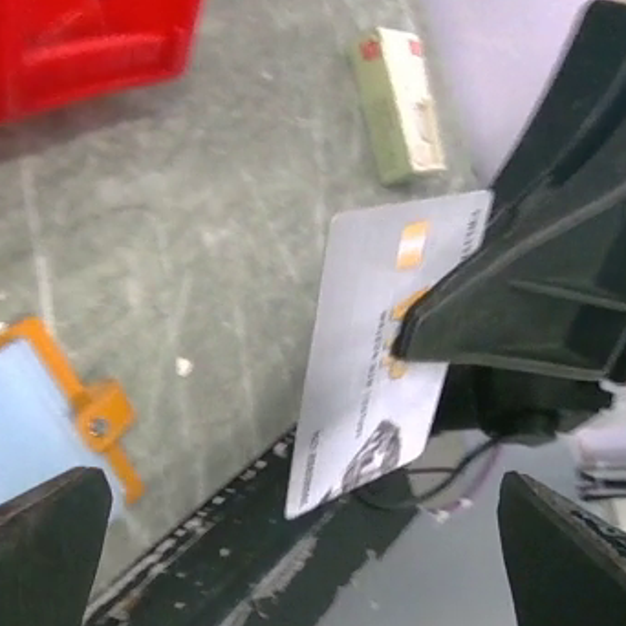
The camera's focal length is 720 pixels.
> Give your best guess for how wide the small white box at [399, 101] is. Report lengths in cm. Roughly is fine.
roughly 6 cm
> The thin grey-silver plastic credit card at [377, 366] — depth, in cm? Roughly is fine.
roughly 18 cm
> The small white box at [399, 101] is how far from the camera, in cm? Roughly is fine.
roughly 55 cm
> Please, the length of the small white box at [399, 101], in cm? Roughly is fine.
roughly 11 cm
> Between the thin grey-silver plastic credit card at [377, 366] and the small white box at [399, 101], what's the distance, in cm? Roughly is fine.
roughly 43 cm
